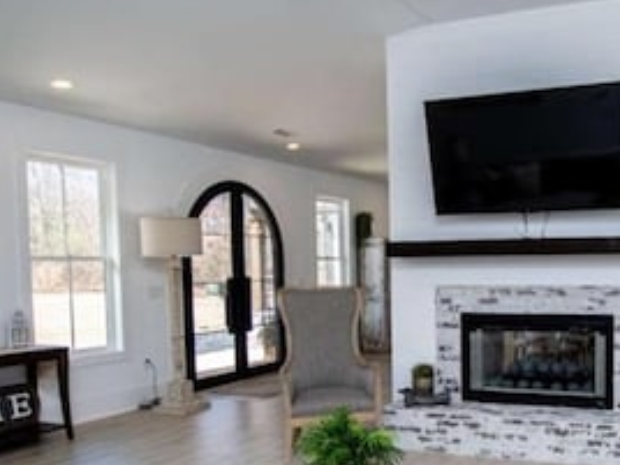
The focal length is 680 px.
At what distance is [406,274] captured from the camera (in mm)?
4799

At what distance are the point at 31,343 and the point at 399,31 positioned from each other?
3.75 meters

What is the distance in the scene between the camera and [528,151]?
163 inches

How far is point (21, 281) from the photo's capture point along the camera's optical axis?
6062mm

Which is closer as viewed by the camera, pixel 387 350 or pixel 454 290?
pixel 454 290

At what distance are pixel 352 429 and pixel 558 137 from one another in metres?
2.51

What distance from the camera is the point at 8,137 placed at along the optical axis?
20.0ft

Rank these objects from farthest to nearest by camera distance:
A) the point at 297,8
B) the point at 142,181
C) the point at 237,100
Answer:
1. the point at 142,181
2. the point at 237,100
3. the point at 297,8

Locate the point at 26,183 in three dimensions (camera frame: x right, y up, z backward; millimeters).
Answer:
(-2151, 342, -6239)

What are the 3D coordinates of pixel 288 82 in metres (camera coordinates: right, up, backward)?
(-0.10, 1.12, -5.50)

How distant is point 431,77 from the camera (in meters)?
4.66

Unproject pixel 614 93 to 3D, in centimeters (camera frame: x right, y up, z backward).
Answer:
(178, 82, -379)

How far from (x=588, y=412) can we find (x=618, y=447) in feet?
1.06

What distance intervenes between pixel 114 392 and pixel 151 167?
2148 mm

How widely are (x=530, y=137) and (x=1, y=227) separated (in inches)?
163

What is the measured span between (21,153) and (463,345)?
12.7 feet

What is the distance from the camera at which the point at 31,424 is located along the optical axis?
5.46 metres

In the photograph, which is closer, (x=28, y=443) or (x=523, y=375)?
(x=523, y=375)

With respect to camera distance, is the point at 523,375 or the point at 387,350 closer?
the point at 523,375

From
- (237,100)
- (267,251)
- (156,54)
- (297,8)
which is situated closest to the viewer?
(297,8)

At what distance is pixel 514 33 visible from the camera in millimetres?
4314

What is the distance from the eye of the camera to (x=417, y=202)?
4773mm

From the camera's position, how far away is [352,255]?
32.9 feet
